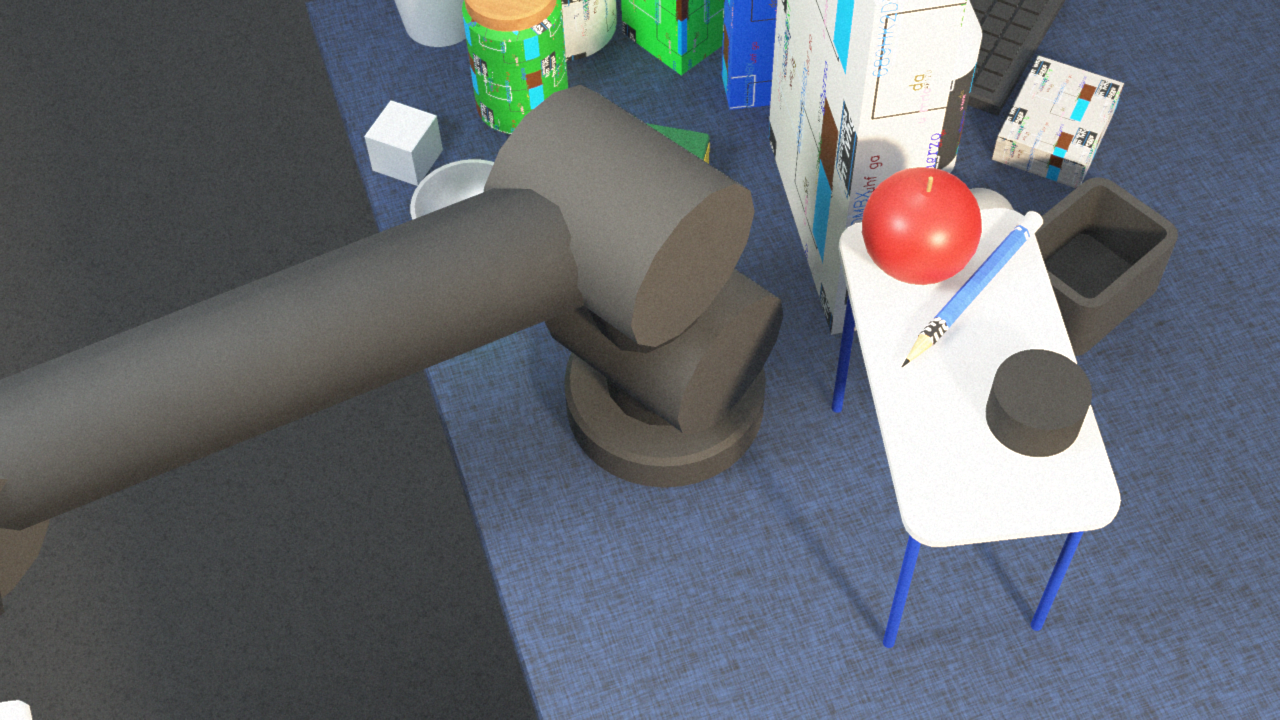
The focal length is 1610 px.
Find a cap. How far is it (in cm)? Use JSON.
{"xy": [1038, 402], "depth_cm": 85.1}
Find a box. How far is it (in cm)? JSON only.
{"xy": [1057, 122], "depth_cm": 119.5}
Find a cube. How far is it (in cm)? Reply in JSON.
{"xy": [404, 143], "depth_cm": 118.1}
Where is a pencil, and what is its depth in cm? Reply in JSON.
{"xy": [974, 285], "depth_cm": 91.9}
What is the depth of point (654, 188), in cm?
82.9
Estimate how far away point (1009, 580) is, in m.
1.014
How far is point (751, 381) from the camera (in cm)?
103.3
